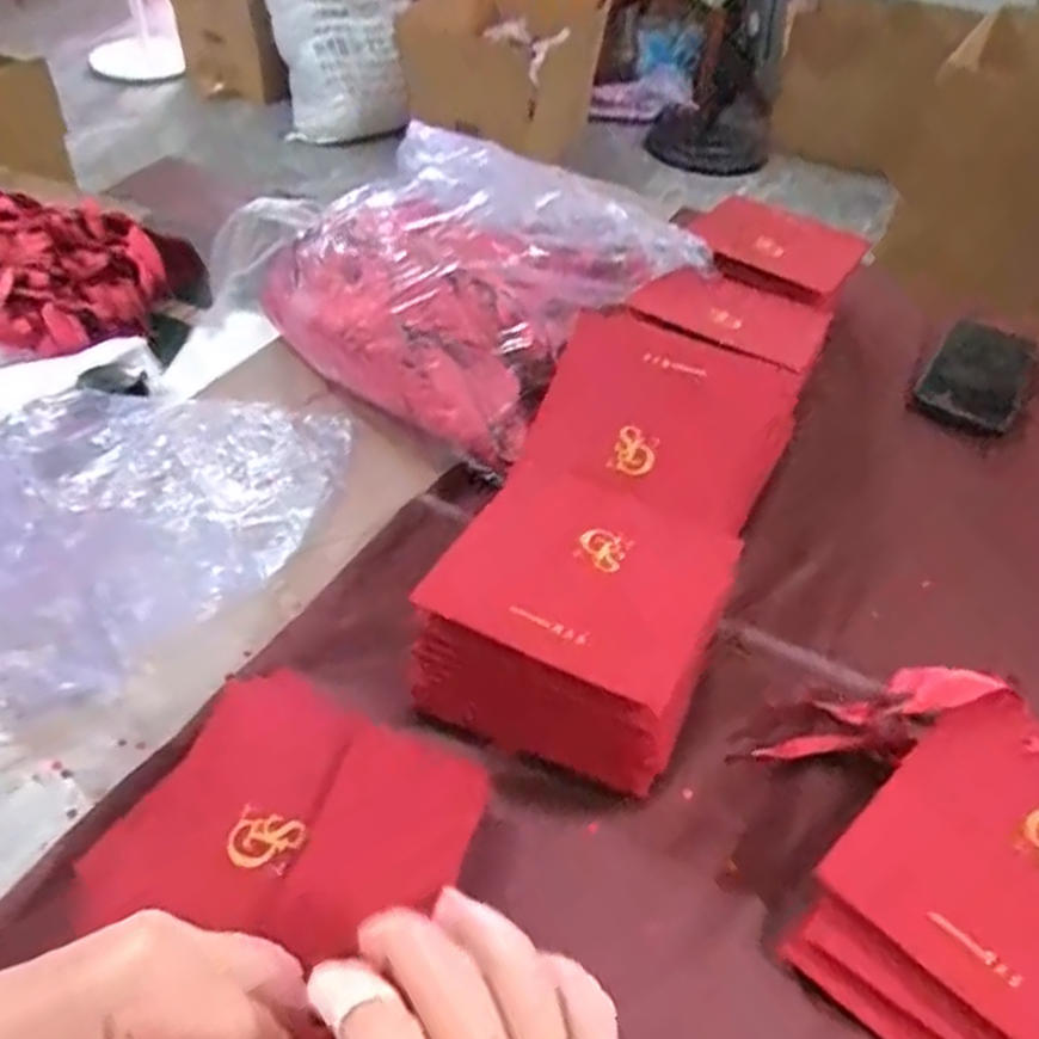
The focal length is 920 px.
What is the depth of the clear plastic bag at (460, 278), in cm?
73.2
